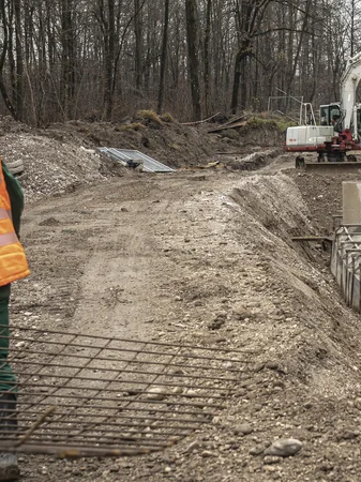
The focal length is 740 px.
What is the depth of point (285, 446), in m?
3.87
